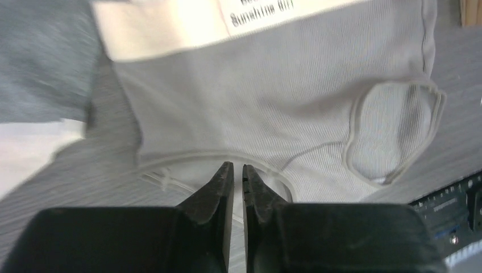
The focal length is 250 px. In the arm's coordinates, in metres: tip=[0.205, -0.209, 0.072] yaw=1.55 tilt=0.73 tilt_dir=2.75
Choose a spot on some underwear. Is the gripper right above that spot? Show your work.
Underwear: at (295, 93)
Going straight down, the gripper lands at: (215, 145)
Gap right in the image ≈ 0.071 m
Gap up in the image ≈ 0.042 m
Image right, in the arm's axes = (cos(yaw), sin(yaw)) = (cos(1.55), sin(1.55)) = (0.021, 1.000)
Image up, in the arm's axes = (-sin(yaw), cos(yaw)) = (-1.000, 0.021)
Move = gap right × image right + gap up × image up = 0.071 × (0.021, 1.000) + 0.042 × (-1.000, 0.021) = (-0.041, 0.072) m
Goal = tip + move = (0.205, -0.209) + (-0.041, 0.072) = (0.164, -0.137) m
Length of the move = √((-0.041)² + 0.072²) = 0.083 m
Lined up (within 0.02 m)? 0.083 ≥ 0.02, so no
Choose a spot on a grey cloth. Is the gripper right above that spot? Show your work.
Grey cloth: at (49, 40)
Going straight down, the gripper lands at: (215, 145)
Gap right in the image ≈ -0.108 m
Gap up in the image ≈ 0.079 m
Image right, in the arm's axes = (cos(yaw), sin(yaw)) = (cos(1.55), sin(1.55)) = (0.021, 1.000)
Image up, in the arm's axes = (-sin(yaw), cos(yaw)) = (-1.000, 0.021)
Move = gap right × image right + gap up × image up = -0.108 × (0.021, 1.000) + 0.079 × (-1.000, 0.021) = (-0.081, -0.106) m
Goal = tip + move = (0.205, -0.209) + (-0.081, -0.106) = (0.124, -0.315) m
Length of the move = √((-0.081)² + (-0.106)²) = 0.133 m
Lined up (within 0.02 m)? 0.133 ≥ 0.02, so no
